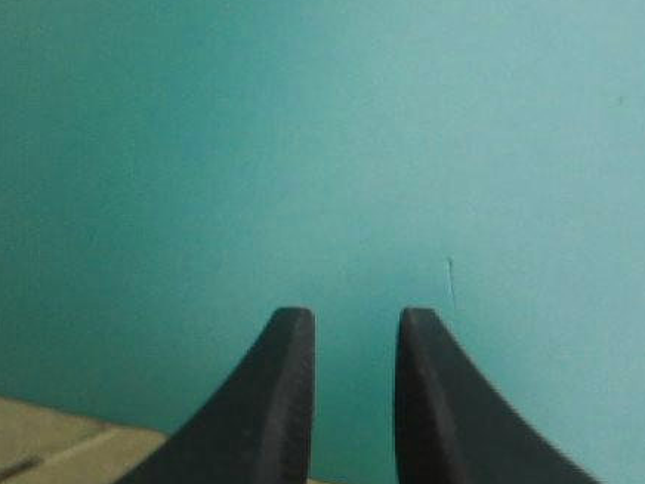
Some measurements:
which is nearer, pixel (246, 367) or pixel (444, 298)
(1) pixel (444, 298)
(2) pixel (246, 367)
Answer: 2
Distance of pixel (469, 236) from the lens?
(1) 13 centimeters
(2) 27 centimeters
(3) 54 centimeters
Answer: 2
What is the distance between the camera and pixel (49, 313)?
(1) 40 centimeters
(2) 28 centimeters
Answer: 2
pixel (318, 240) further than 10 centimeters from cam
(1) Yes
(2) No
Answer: 1
